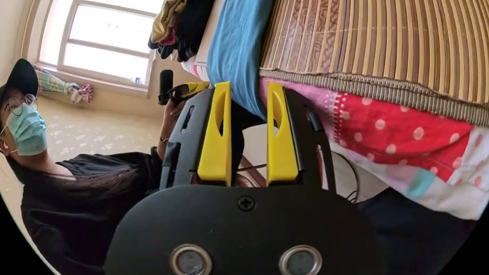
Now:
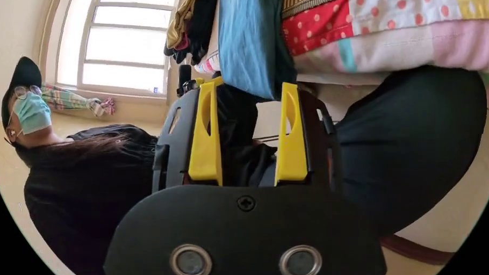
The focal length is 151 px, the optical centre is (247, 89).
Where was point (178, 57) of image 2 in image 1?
[163, 52]
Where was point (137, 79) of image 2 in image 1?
[120, 66]
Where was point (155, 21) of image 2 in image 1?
[146, 5]
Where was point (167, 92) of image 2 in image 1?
[149, 84]
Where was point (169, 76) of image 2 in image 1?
[153, 67]
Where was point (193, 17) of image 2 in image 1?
[185, 10]
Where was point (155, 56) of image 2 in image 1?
[141, 43]
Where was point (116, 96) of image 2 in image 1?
[96, 82]
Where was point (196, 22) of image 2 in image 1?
[188, 17]
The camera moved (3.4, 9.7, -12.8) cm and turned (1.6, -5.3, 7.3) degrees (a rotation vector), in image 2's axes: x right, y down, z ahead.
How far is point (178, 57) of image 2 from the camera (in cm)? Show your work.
In image 1: (163, 52)
Lens distortion: too large to triangulate
Estimated depth ~ 112.3 cm
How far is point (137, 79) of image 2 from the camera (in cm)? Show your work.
In image 1: (120, 66)
Lens distortion: too large to triangulate
Estimated depth ~ 183.9 cm
